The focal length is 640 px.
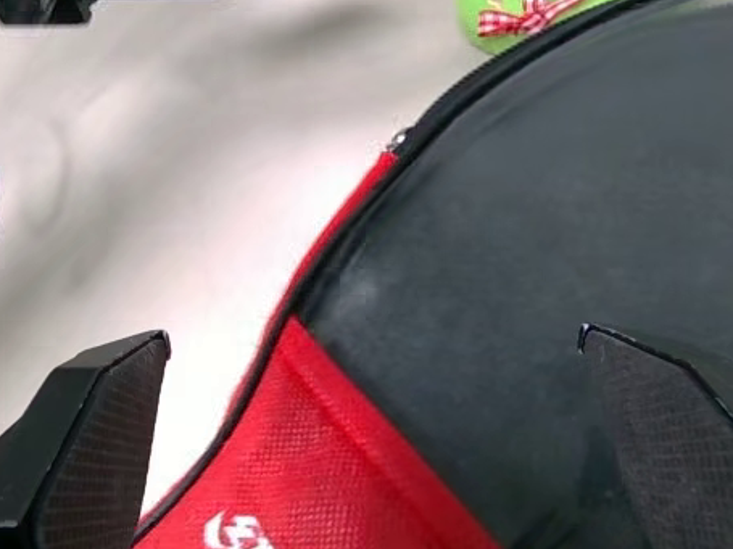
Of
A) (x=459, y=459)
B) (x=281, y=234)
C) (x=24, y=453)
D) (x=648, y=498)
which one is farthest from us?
(x=281, y=234)

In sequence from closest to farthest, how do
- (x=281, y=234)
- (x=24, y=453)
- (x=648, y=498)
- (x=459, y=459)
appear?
1. (x=24, y=453)
2. (x=648, y=498)
3. (x=459, y=459)
4. (x=281, y=234)

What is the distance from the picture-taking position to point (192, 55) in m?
0.293

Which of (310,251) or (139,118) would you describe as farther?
(139,118)

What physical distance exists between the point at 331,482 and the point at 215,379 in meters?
0.058

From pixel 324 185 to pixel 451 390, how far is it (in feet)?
0.307

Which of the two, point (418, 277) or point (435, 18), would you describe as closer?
point (418, 277)

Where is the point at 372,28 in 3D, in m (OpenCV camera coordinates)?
(0.002, -0.098, 0.256)

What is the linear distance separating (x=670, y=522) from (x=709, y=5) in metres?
0.147

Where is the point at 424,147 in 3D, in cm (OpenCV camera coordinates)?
(1.7, -3.7, 18.8)

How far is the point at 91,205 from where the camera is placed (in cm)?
26.4

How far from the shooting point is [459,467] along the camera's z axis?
0.147 metres

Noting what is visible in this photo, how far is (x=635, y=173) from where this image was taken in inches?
6.36

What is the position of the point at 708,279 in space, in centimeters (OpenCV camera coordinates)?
(7.3, 0.1, 14.3)

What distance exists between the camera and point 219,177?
245 millimetres

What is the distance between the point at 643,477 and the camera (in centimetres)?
9.1

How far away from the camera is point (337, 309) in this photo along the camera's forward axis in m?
0.175

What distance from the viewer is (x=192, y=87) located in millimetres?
281

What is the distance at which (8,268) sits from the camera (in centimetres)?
26.1

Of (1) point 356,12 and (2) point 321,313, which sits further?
(1) point 356,12

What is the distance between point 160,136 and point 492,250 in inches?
6.69

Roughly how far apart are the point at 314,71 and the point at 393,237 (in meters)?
0.108

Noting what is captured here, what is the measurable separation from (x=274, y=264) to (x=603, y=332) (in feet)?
0.405
